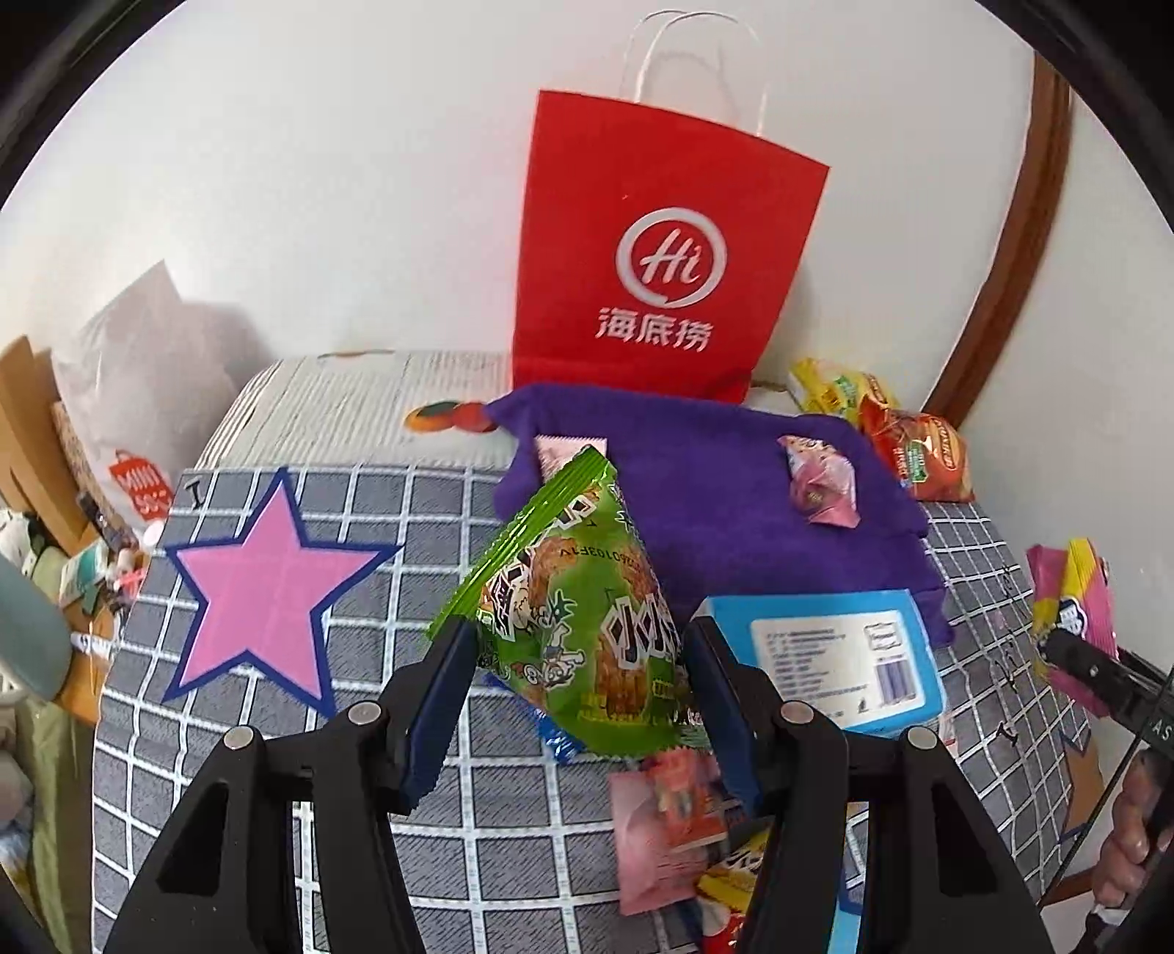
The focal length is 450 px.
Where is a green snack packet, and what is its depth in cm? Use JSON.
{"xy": [564, 597], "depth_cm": 10.4}
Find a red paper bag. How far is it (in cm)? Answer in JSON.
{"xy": [666, 227], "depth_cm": 27.4}
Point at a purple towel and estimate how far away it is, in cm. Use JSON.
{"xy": [703, 468], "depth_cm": 36.2}
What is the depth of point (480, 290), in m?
0.405
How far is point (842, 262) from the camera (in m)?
0.409
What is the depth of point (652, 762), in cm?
19.1
